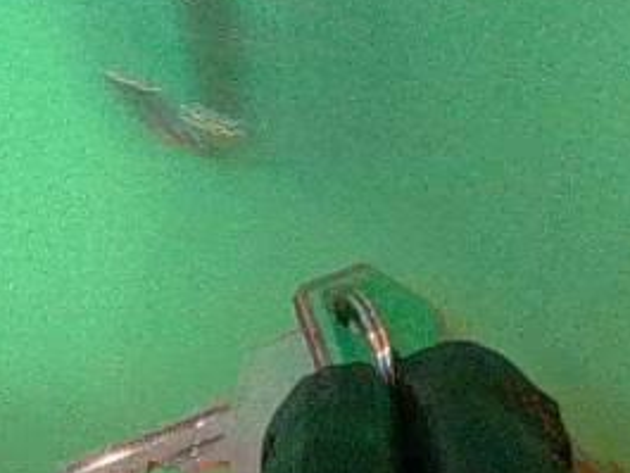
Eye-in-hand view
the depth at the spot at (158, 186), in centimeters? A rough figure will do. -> Maybe 14cm.
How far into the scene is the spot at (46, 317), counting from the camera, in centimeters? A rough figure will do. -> Looks like 17cm.
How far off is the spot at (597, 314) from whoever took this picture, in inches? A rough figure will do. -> 4in.
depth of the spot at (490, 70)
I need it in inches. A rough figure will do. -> I'd estimate 4in.
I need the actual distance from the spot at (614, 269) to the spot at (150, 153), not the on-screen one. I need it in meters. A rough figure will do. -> About 0.07m apart.
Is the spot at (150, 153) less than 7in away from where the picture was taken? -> Yes.
